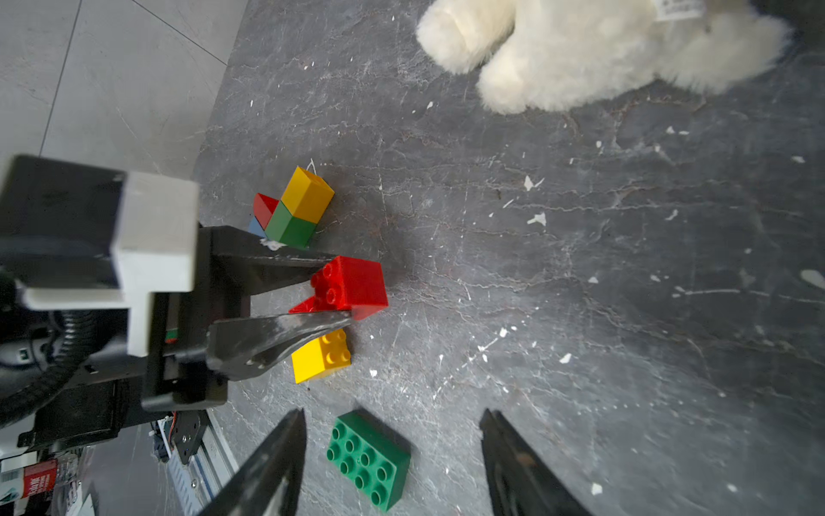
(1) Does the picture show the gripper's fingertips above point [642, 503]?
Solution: yes
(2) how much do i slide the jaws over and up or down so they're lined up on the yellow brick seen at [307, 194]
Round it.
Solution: 4 inches to the left, then 1 inch up
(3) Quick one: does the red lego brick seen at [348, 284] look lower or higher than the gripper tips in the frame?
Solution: higher
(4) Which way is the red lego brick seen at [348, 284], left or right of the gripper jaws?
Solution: left
